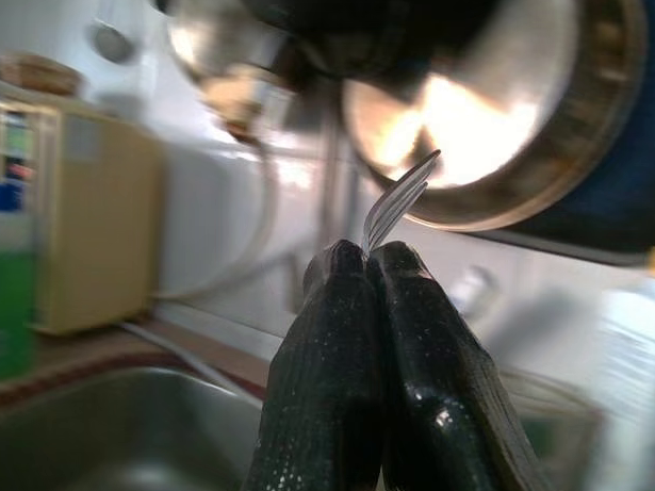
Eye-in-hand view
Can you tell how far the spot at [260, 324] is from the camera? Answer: 0.581 meters.
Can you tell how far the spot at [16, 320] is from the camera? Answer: 0.436 meters.
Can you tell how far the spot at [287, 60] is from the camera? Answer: 0.378 meters.
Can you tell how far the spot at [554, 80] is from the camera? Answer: 0.320 meters.
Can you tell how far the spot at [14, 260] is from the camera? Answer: 0.422 meters.
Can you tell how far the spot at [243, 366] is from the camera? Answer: 0.552 meters.
